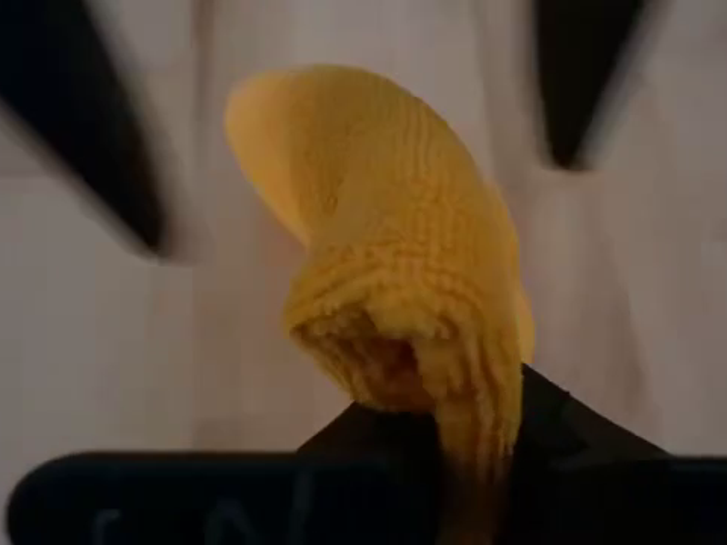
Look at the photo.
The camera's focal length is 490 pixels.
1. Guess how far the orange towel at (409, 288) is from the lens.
~6.6 cm
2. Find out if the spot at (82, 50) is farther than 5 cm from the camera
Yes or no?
yes
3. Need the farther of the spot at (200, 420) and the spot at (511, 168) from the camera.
the spot at (511, 168)
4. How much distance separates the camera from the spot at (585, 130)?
~7.3 cm
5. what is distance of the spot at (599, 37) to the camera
~6.6 cm
